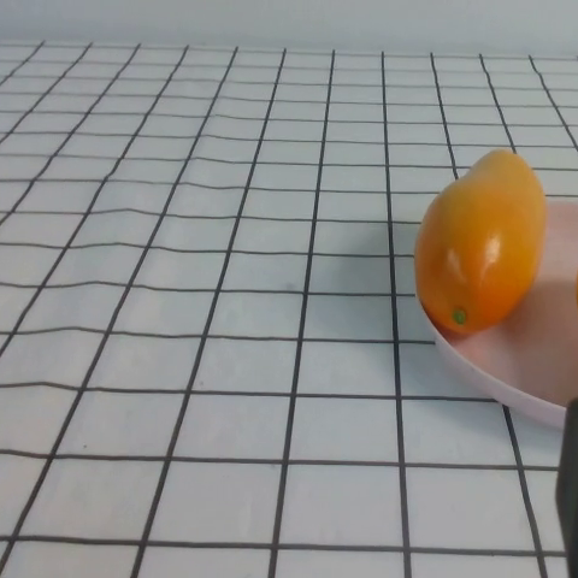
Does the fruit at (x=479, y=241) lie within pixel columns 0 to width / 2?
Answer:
no
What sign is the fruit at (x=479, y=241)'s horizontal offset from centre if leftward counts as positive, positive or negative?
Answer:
negative
